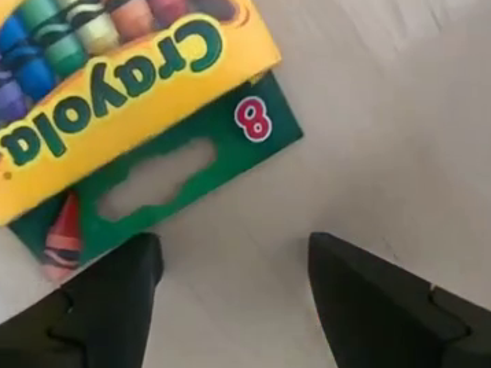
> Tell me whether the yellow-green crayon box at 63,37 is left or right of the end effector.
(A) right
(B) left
(B)
